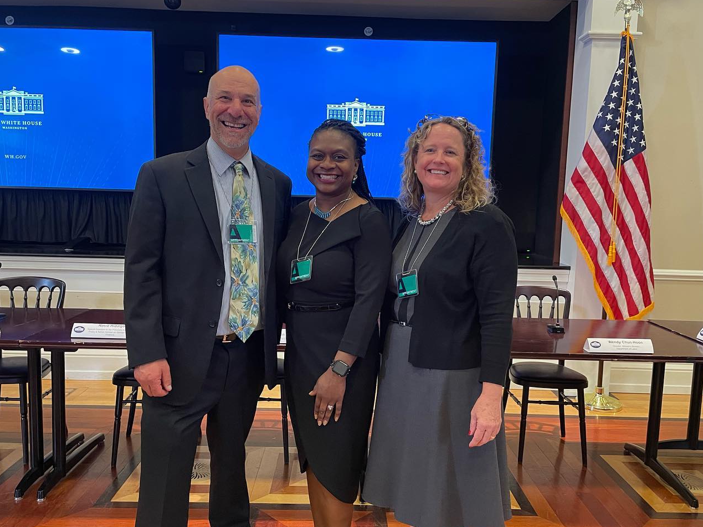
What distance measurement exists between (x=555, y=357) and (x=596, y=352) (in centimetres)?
22

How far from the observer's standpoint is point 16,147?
14.4 feet

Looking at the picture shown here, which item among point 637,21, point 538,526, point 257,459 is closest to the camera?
point 538,526

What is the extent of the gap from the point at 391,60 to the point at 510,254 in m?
3.35

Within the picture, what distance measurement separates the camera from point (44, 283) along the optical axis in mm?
3262

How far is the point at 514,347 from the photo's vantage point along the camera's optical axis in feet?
8.21

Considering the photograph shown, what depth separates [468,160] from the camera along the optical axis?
64.2 inches

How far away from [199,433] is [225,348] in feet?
1.09

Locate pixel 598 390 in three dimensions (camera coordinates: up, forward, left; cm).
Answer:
(-94, 406, -181)

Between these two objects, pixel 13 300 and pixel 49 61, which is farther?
pixel 49 61

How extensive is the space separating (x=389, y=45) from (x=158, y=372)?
11.9 ft

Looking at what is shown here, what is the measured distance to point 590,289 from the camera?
4.16 m

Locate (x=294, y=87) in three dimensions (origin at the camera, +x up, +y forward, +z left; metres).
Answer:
(1.43, 4.50, 0.46)

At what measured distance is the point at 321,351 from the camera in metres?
1.66

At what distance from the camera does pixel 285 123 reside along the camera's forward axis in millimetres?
4548

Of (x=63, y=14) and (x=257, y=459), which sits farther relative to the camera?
(x=63, y=14)

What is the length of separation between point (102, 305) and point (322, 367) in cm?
317

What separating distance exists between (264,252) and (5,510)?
1813mm

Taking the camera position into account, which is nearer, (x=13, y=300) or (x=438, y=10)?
(x=13, y=300)

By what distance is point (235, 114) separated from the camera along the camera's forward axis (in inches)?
65.6

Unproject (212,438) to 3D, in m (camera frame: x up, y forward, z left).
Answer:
(-0.60, 1.88, 0.48)

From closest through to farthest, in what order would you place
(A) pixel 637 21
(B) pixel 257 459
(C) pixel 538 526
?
1. (C) pixel 538 526
2. (B) pixel 257 459
3. (A) pixel 637 21

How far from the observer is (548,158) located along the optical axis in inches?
183
